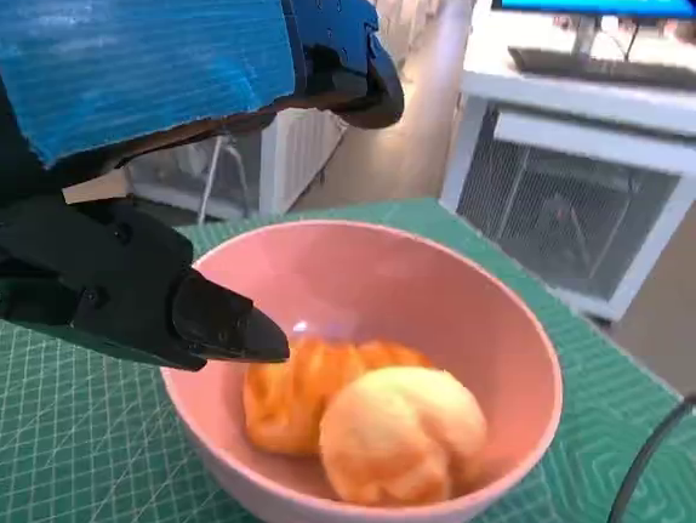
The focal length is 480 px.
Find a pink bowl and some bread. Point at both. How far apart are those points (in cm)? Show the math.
Pink bowl: at (327, 279), depth ≈ 33.2 cm
Bread: at (403, 431), depth ≈ 19.6 cm
Gap across the image ≈ 5.6 cm
Depth gap = 33.2 − 19.6 = 13.6 cm
Straight-line distance = √(gap across the image² + depth gap²) = √(5.6² + 13.6²) = 14.7 cm
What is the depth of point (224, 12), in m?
0.067
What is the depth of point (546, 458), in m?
0.292
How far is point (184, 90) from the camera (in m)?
0.064
